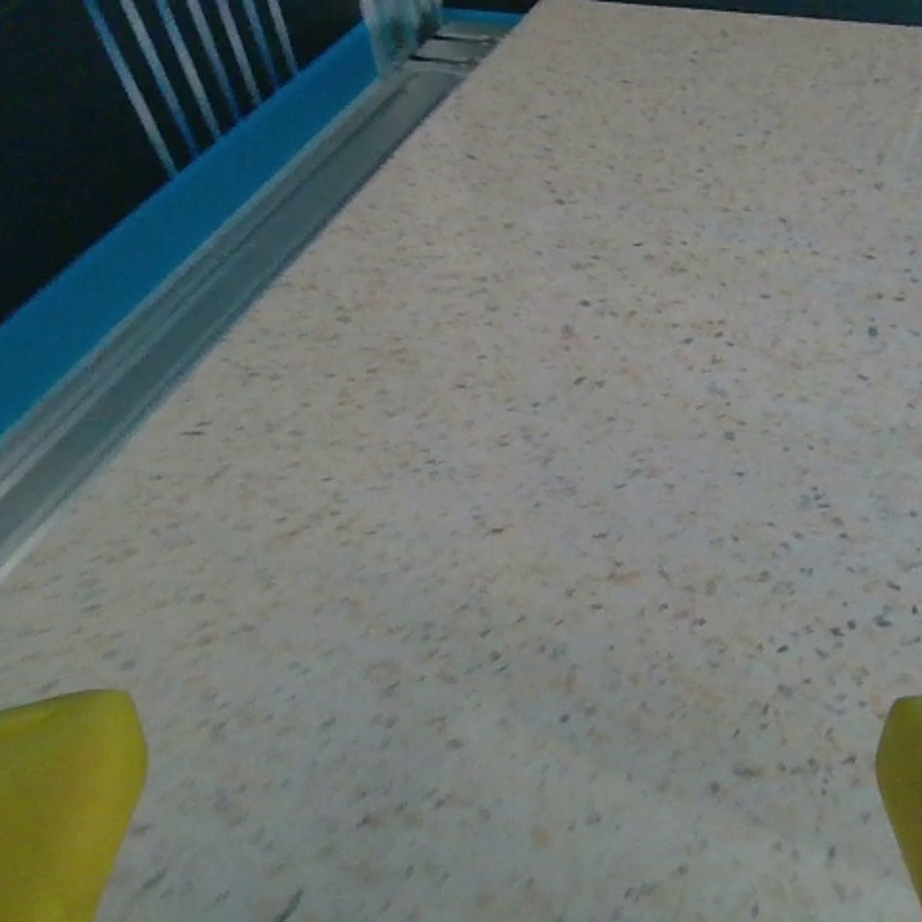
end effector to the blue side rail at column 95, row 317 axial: 0.258 metres.
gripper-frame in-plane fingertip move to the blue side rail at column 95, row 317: Left 0.188 metres, then down 0.023 metres.
